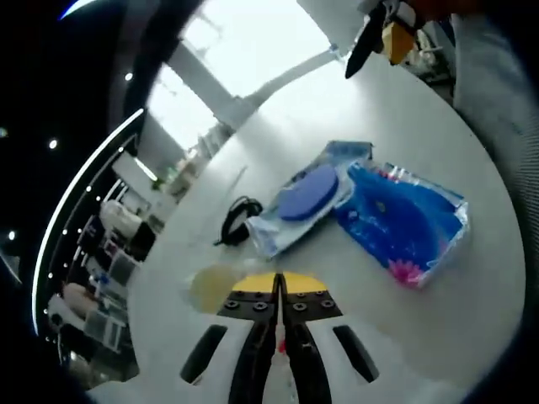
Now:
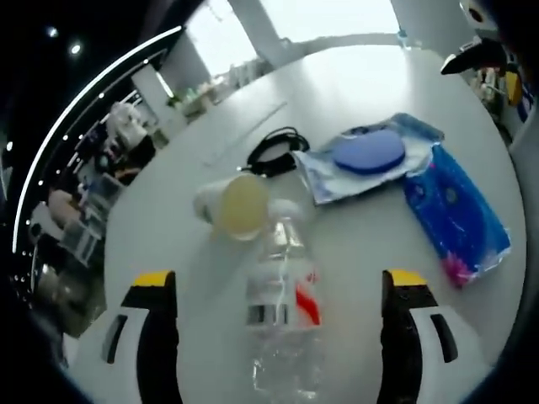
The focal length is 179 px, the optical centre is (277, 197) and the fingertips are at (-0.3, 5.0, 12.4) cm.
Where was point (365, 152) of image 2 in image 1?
[302, 197]
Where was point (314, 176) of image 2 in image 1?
[263, 236]
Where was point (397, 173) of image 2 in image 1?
[328, 208]
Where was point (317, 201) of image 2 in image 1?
[267, 257]
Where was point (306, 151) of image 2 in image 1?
[259, 214]
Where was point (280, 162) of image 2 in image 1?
[240, 232]
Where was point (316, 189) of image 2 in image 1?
[265, 248]
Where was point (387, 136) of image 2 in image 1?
[321, 172]
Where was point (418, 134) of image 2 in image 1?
[348, 156]
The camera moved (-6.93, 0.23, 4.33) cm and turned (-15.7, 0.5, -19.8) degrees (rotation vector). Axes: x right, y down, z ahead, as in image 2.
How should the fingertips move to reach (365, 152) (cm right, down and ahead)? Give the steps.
Match in image 1: (302, 197)
Lens distortion: too large to triangulate
Estimated depth ≈ 20.4 cm
Right of the camera ≈ 11.2 cm
Down from the camera ≈ -5.7 cm
From the fingertips = (right, down, depth) - fingertips = (11.2, -5.7, 20.4) - (-0.3, 5.0, 12.4) = (11.5, -10.7, 8.0) cm
Would closing now pinch that exact spot? no
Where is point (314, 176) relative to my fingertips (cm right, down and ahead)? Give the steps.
Match in image 1: (263, 236)
Lens distortion: small
With the camera's turn undone = (263, 236) rotated by (15.7, -0.5, 19.8) degrees = (258, 180)
Shift in x = 258 - 314 = -56 px
Pixels from centre = 258 - 277 = -19 px
Depth = (focal length * move right - pixels from centre * move ahead) / shift = (179 * (-6.93) - (-19) * 4.33) / (-56) = (-1240.47 - (-82.27)) / (-56) = -1158.2 / (-56) = 20.7 cm
Right of the camera = (x - centre x) * depth / focal length = (314 - 277) * 20.7 / 179 = 4.3 cm
Down from the camera = (y - centre y) * depth / focal length = (176 - 197) * 20.7 / 179 = -2.4 cm
From the fingertips = (right, down, depth) - fingertips = (4.3, -2.4, 20.7) - (-0.3, 5.0, 12.4) = (4.6, -7.4, 8.3) cm
Would closing now pinch that exact spot? no
